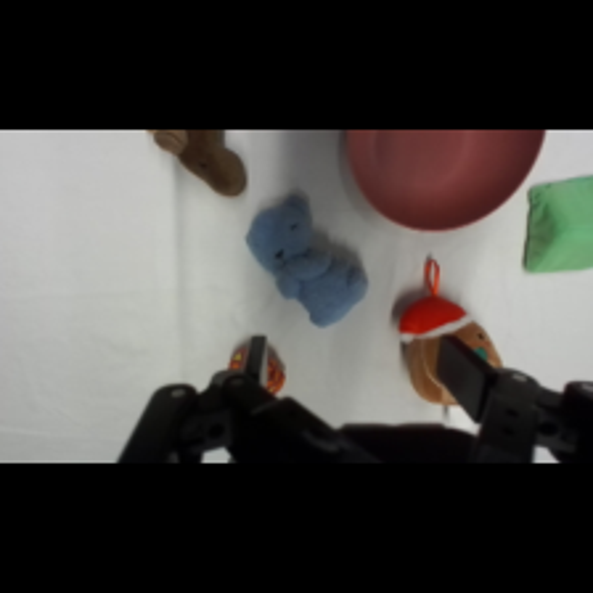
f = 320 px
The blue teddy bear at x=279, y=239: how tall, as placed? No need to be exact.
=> 7 cm
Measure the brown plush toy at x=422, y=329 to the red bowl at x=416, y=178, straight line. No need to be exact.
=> 16 cm
